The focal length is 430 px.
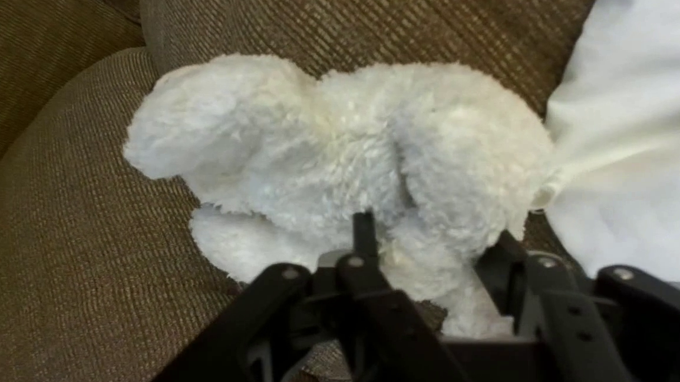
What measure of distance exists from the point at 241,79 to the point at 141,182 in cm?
22.9

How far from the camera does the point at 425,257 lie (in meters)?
0.15

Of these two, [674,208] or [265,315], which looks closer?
[265,315]

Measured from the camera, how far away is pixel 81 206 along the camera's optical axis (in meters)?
0.32

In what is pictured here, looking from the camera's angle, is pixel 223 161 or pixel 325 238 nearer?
pixel 223 161

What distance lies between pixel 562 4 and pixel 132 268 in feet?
0.95

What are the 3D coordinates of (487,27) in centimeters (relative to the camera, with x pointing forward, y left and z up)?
(18.0, -6.1, 6.8)

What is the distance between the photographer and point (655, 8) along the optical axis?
0.16 metres

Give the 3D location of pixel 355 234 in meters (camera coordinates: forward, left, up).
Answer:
(0.146, -0.005, -0.015)

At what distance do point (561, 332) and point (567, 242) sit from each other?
0.13m

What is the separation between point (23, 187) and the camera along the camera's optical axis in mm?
360

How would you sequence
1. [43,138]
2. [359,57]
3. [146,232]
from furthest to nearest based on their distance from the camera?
[43,138] → [146,232] → [359,57]

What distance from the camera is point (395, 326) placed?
0.295ft

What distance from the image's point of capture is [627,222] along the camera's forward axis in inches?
7.22

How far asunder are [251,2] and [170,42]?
4.52 inches

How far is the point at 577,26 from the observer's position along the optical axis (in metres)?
0.17

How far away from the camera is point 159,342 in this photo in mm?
269

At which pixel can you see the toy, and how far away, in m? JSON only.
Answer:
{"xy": [315, 149], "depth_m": 0.142}
